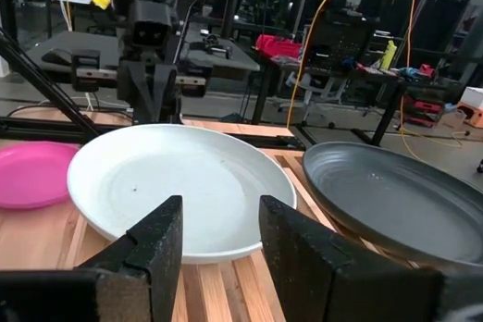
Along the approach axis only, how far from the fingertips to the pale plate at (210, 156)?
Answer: Roughly 0.218 m ahead of the tips.
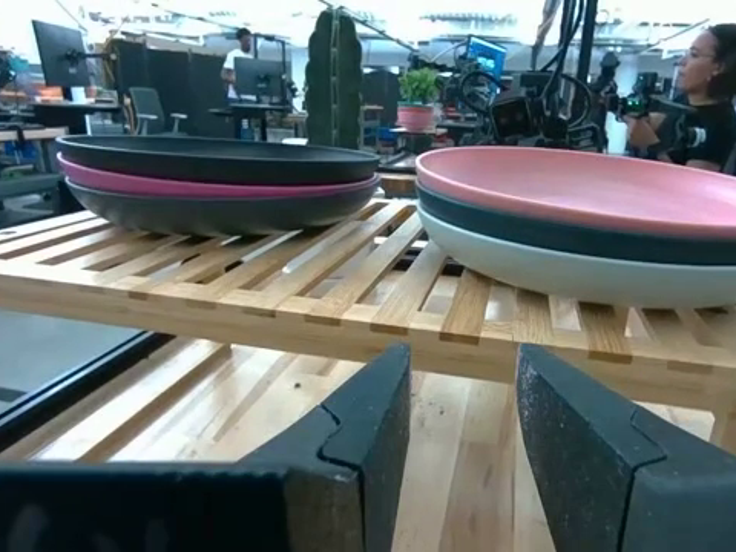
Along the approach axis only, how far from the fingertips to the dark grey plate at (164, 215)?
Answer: Roughly 0.126 m ahead of the tips.
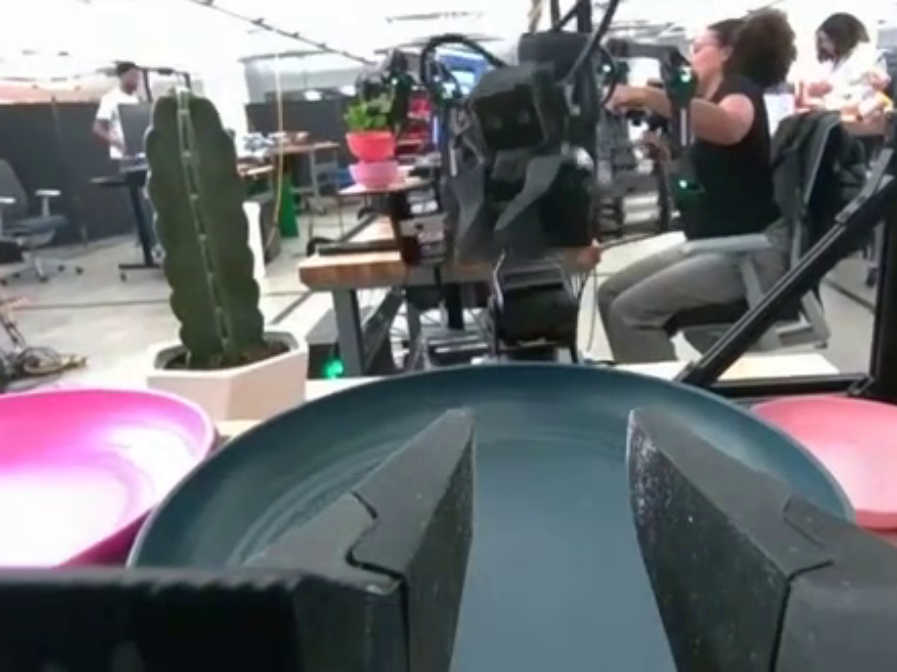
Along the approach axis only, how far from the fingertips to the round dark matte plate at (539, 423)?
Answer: Roughly 0.143 m ahead of the tips.
